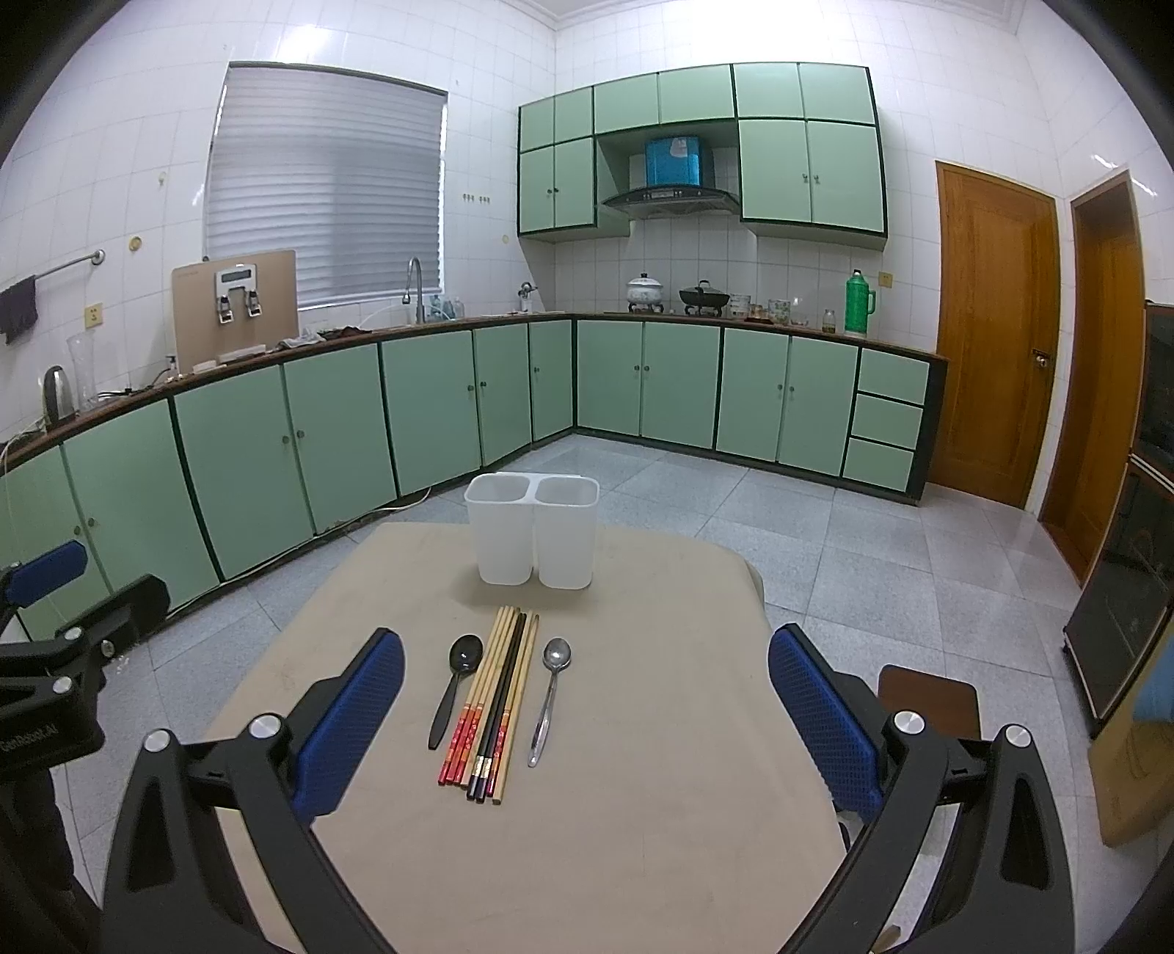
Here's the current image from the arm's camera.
If a lamp at the camera lit two equally pale objects, which would get less light, the light wooden chopstick at (527, 650) or the black chopstick at (478, 776)? the light wooden chopstick
If a sensor reports each object's distance from the lens in meters, which reading would be lower, the light wooden chopstick at (527, 650) or the black chopstick at (478, 776)? the black chopstick
